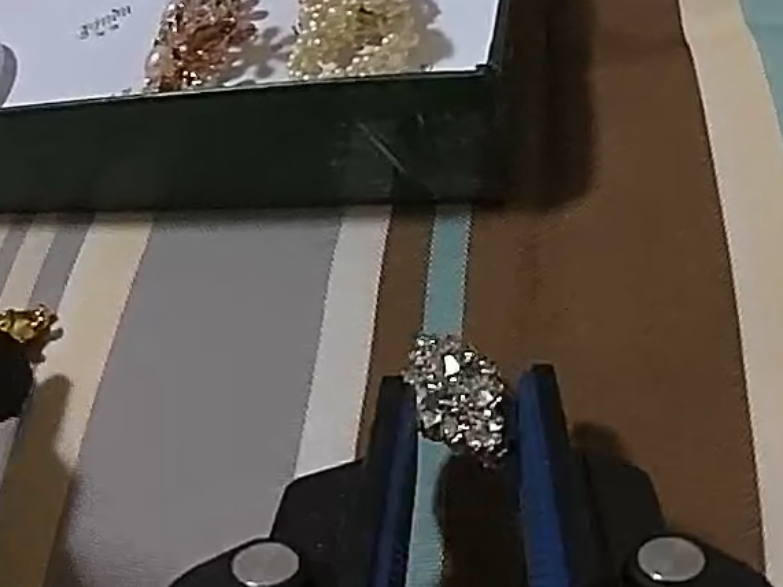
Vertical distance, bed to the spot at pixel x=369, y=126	0.024 m
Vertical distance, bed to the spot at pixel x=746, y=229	0.000 m
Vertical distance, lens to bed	0.129 m
